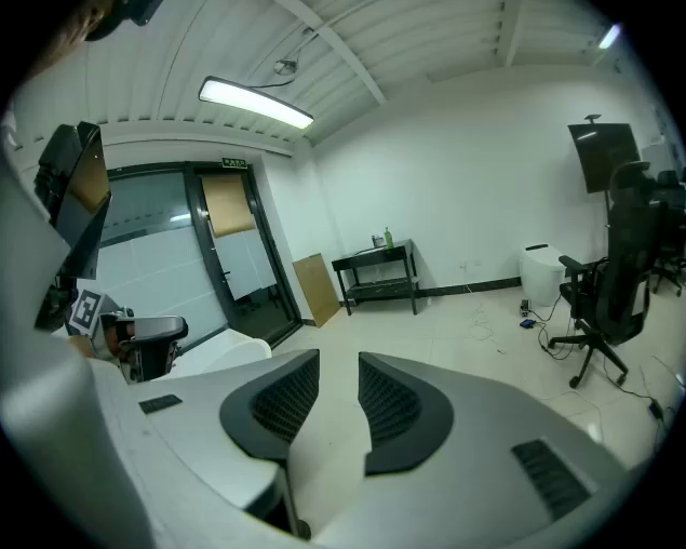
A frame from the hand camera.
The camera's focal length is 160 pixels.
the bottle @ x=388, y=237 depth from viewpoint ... 1.74 m
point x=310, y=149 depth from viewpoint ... 2.14 m
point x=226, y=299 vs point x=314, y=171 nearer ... Point x=226, y=299
